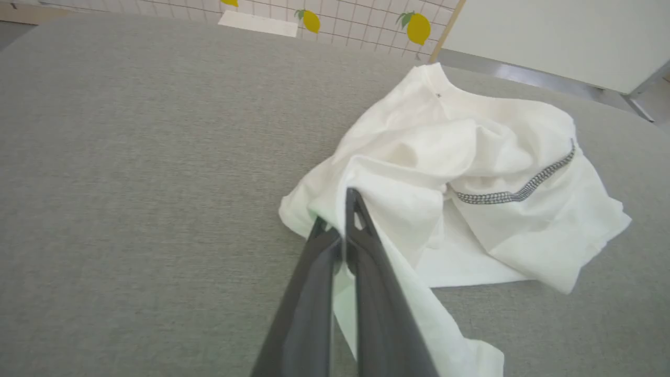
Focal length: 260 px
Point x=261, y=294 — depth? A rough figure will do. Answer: 6 inches
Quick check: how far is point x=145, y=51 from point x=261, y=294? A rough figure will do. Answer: 11 inches
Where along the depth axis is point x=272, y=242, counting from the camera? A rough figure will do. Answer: 7 inches
